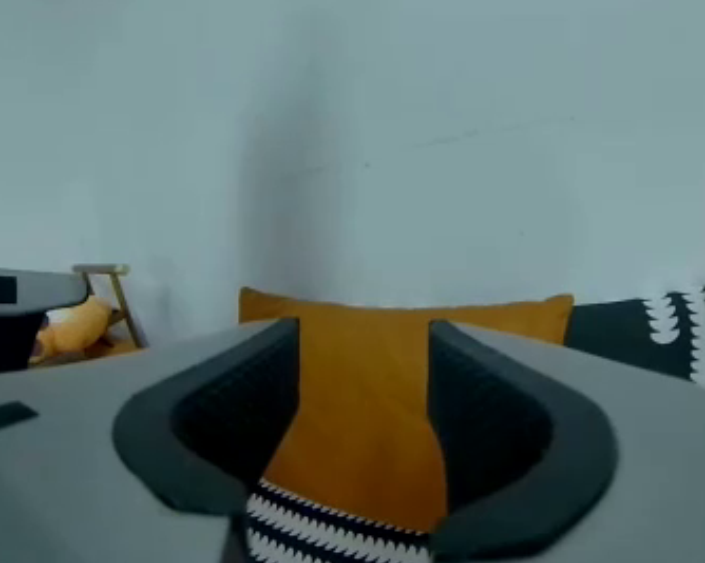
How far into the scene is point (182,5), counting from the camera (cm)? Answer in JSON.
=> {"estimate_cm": 51.5}
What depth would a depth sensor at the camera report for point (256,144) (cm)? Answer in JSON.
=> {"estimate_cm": 58.9}
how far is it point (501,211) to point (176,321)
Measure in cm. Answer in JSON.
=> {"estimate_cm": 100.8}
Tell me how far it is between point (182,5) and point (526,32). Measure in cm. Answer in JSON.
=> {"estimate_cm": 76.3}
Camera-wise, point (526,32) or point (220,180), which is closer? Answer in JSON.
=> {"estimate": "point (526,32)"}
